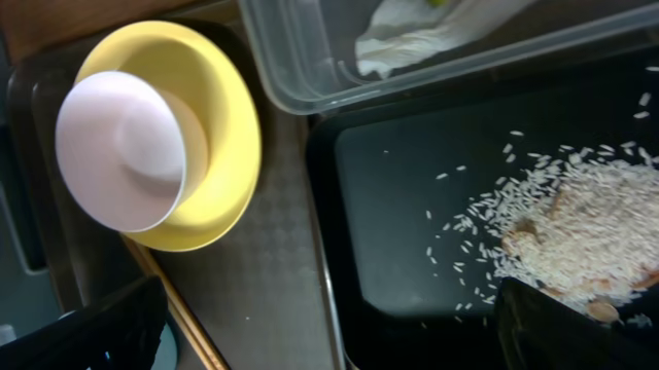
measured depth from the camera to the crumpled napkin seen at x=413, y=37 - 20.5 cm
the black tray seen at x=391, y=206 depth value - 25.0 cm
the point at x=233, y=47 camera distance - 26.0 cm
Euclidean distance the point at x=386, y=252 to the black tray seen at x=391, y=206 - 3.7 cm
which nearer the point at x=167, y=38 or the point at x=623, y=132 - The point at x=623, y=132
